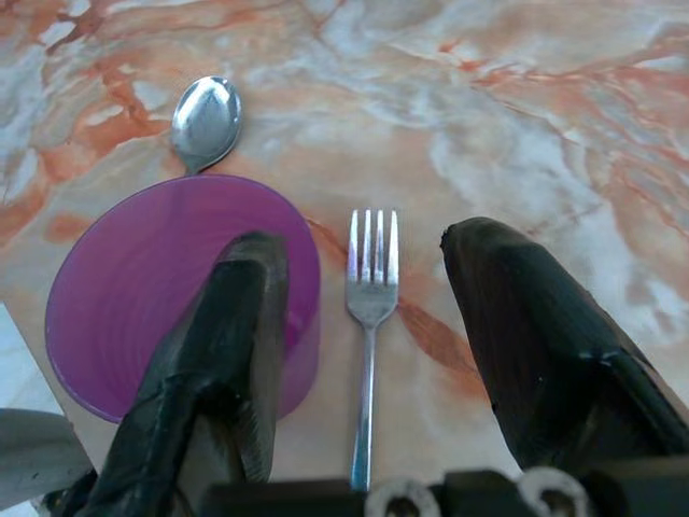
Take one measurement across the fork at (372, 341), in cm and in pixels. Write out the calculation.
True span ≈ 10.8 cm
Edges: (372, 209), (372, 442)
Span in pixels = 442 - 209 = 233 px
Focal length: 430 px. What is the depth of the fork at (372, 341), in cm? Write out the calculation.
Depth = focal length * true span / span in pixels = 430 * 10.8 / 233 = 19.9 cm
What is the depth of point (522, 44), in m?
0.276
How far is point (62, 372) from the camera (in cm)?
12.2
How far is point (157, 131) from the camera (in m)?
0.262
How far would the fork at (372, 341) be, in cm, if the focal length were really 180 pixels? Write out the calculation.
Depth = focal length * true span / span in pixels = 180 * 10.8 / 233 = 8.3 cm
